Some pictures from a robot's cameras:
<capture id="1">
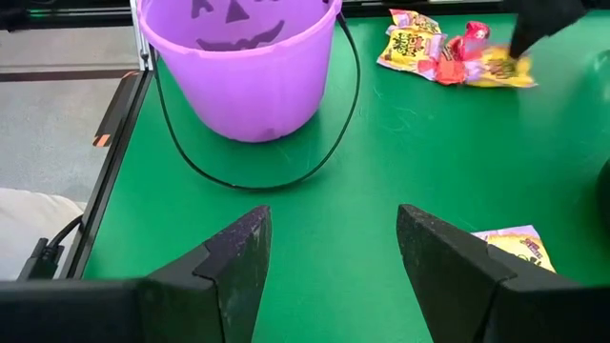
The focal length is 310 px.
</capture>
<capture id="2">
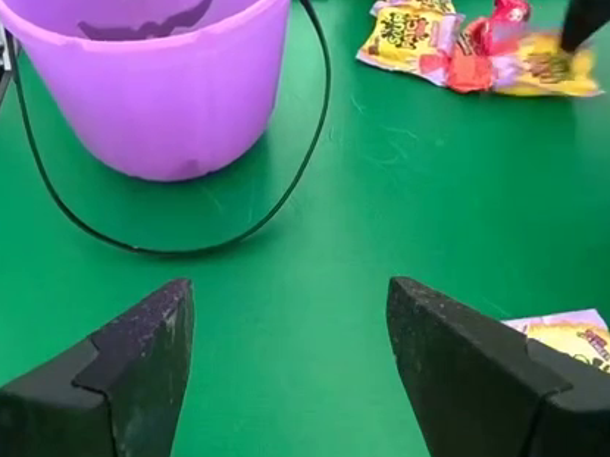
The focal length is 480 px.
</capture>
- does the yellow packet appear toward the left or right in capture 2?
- Right
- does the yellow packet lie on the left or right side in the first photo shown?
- Right
